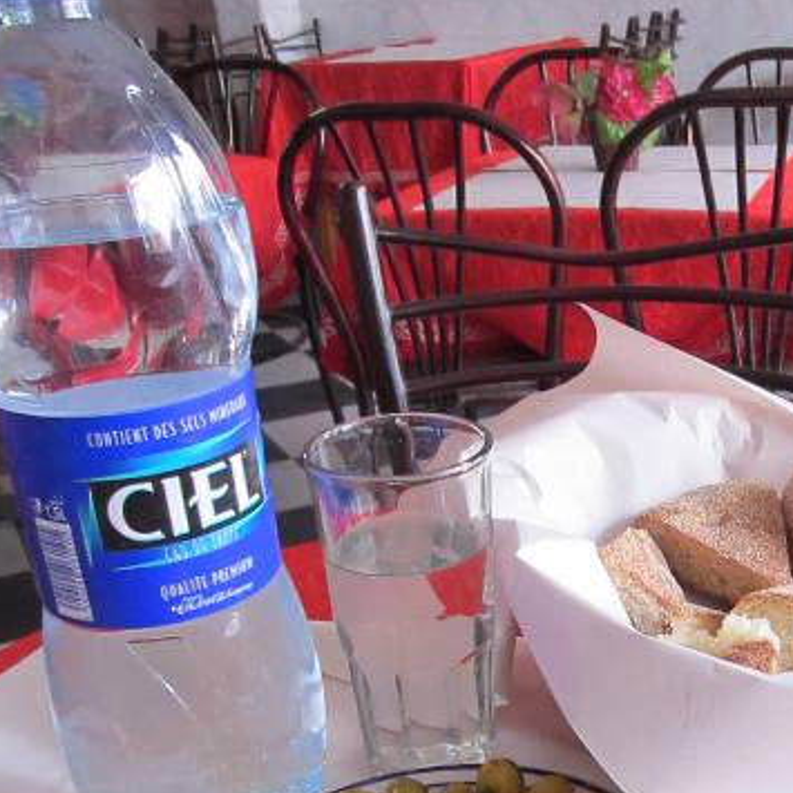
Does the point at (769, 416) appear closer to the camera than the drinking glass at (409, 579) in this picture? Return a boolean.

false

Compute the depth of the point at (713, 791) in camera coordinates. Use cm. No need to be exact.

That's 57 cm.

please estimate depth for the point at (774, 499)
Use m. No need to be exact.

I'd estimate 0.75 m.

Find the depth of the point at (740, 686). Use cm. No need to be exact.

Maybe 56 cm.

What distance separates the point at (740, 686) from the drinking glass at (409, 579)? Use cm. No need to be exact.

Around 13 cm.

